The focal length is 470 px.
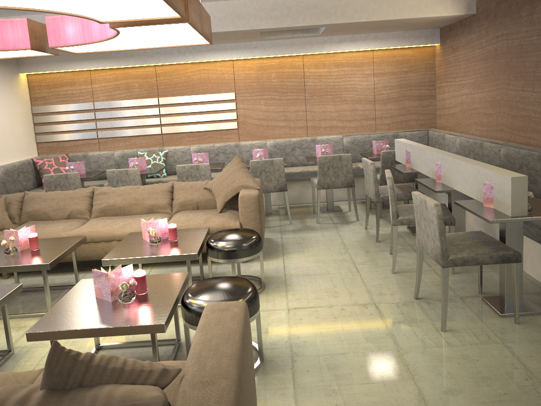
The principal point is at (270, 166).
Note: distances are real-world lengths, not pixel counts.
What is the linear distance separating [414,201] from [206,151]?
3.89 m

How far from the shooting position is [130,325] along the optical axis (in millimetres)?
2195

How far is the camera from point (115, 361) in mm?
1387

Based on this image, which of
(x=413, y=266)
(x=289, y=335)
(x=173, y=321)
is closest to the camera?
(x=289, y=335)

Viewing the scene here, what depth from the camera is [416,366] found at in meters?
2.41

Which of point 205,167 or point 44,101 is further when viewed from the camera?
point 44,101

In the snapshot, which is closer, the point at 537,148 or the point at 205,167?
the point at 537,148

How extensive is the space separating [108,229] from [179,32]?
6.18ft

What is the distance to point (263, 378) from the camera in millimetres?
2400

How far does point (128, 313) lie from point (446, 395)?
1.57 metres

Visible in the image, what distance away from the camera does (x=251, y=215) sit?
4.02 meters

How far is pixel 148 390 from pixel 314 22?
4.49 metres

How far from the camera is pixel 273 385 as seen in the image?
7.68 ft

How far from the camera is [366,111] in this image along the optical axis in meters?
6.53

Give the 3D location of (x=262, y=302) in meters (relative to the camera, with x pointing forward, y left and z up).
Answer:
(3.31, 0.05, -0.96)

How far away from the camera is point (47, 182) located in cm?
513

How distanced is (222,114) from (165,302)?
4342 mm

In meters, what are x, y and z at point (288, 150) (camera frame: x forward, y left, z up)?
(6.43, -0.24, 0.21)

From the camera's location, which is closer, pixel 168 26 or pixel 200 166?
pixel 168 26

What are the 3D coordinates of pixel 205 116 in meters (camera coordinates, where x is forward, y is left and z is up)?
(6.52, 0.90, 0.70)

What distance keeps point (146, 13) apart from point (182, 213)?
2.32 meters

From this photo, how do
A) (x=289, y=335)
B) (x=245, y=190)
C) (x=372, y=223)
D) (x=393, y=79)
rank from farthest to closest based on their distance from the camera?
(x=393, y=79) → (x=372, y=223) → (x=245, y=190) → (x=289, y=335)

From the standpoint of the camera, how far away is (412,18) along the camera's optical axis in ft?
16.9
